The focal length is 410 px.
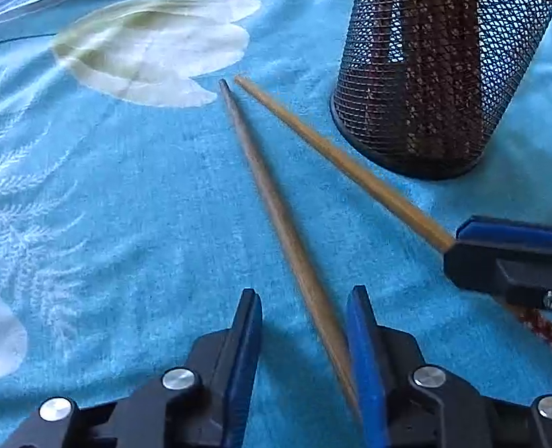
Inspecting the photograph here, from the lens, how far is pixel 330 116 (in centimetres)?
19.2

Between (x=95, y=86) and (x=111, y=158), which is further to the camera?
(x=95, y=86)

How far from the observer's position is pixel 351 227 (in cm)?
15.7

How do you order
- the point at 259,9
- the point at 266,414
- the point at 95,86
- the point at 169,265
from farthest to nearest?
the point at 259,9
the point at 95,86
the point at 169,265
the point at 266,414

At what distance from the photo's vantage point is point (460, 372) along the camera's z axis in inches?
4.94

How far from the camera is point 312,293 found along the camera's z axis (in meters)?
0.139

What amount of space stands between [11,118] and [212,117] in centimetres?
10.8

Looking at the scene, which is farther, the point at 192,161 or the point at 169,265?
the point at 192,161

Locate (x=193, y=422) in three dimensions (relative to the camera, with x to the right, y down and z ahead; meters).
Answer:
(-0.016, 0.038, 0.073)

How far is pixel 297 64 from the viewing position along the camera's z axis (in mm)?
214

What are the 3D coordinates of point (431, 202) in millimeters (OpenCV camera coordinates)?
(65, -9, 166)

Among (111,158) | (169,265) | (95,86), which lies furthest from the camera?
(95,86)

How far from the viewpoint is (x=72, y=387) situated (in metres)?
0.113

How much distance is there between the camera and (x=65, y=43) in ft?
0.697

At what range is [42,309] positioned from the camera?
0.127 meters

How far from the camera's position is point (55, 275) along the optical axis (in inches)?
5.30

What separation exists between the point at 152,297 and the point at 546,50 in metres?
0.340

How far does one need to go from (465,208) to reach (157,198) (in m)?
0.128

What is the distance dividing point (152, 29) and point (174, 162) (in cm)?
11.3

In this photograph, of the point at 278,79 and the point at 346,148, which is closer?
the point at 346,148

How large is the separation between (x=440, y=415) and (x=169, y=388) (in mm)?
53

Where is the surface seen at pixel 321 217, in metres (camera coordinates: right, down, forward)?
(0.017, -0.002, 0.159)

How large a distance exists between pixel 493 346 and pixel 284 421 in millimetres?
79
